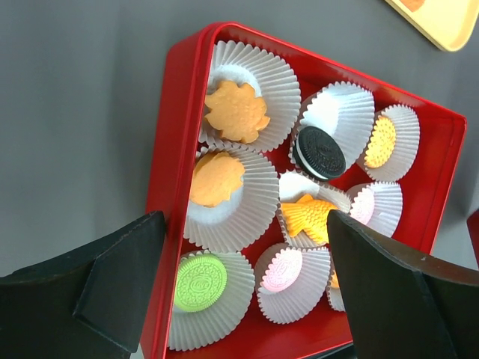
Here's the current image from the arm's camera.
<question>With pixel rows counted downward from the top edge, which has the smaller row number, the pink cookie at (283, 271) or the black cookie at (318, 155)?
a: the black cookie
b: the pink cookie</question>
<answer>a</answer>
<question>Does the yellow tray at (446, 22) appear somewhere other than right of the photo's centre?
a: no
b: yes</question>
<answer>a</answer>
<question>If the robot collected items in top-down order as shown in the photo, which of the pink cookie at (283, 271) or the black cookie at (318, 155) would be collected later?
a: the pink cookie
b: the black cookie</question>
<answer>a</answer>
